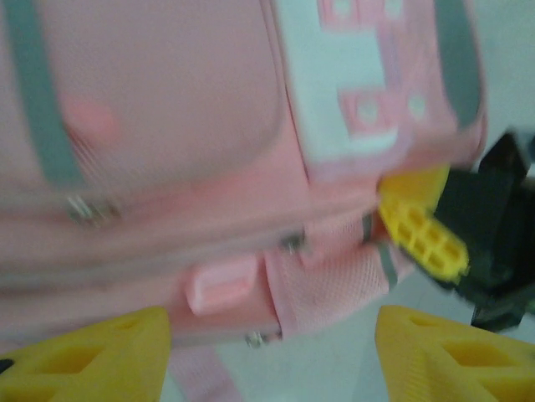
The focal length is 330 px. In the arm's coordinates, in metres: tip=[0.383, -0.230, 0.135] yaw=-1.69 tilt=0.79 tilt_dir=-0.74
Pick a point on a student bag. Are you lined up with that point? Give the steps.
Student bag: pixel (167, 126)
Going straight down, the gripper lands at: (196, 297)
Error right in the picture ≈ -0.022 m
Error up in the picture ≈ 0.074 m
Picture right, in the arm's axes = (cos(yaw), sin(yaw)) = (cos(-1.69), sin(-1.69)) = (-0.119, -0.993)
Picture up, in the arm's axes = (-sin(yaw), cos(yaw)) = (0.993, -0.119)
Move = error right × picture right + error up × picture up = -0.022 × (-0.119, -0.993) + 0.074 × (0.993, -0.119) = (0.076, 0.013) m
Target = tip + move = (0.383, -0.230) + (0.076, 0.013) = (0.459, -0.217) m
Length of the move = √(0.076² + 0.013²) = 0.077 m
Lined up (within 0.02 m)? 0.077 ≥ 0.02, so no
